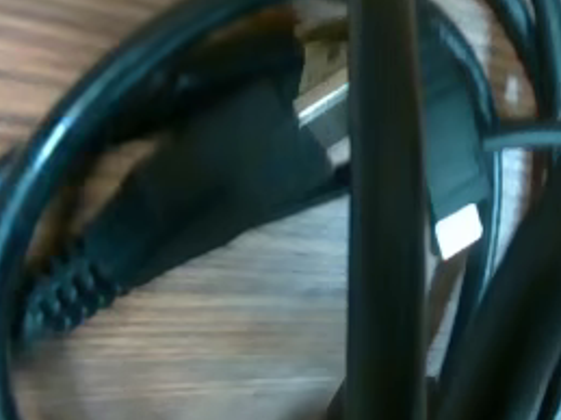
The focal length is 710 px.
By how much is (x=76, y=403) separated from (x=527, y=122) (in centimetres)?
9.1

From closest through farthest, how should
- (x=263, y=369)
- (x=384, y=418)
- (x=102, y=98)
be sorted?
(x=384, y=418) < (x=102, y=98) < (x=263, y=369)

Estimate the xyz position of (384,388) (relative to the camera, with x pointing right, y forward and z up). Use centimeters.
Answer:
(1.0, 6.4, -1.6)

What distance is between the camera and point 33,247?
106 millimetres

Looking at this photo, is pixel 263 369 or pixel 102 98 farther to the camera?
pixel 263 369

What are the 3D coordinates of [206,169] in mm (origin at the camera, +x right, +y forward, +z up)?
(-9, 97, 5)

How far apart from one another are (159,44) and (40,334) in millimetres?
44

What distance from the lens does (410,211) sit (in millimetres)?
65

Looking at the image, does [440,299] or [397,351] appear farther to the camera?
[440,299]

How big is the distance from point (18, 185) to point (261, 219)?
31mm

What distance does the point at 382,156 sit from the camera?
0.066m

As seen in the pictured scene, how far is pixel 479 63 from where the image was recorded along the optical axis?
12.4 centimetres

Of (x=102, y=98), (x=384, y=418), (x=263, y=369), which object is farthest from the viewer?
(x=263, y=369)

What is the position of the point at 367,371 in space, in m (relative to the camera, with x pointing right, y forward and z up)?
(0.008, 0.065, -0.015)

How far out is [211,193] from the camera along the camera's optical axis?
0.320ft

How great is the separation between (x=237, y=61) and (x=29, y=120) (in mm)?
29

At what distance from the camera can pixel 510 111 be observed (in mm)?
136

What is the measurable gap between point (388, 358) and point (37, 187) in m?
0.053

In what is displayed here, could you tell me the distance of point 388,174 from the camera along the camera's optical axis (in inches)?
2.59

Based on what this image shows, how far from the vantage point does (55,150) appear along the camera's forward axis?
3.69 inches

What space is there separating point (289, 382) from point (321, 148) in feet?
0.176

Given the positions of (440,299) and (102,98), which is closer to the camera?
(102,98)

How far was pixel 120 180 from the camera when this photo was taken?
0.355 feet
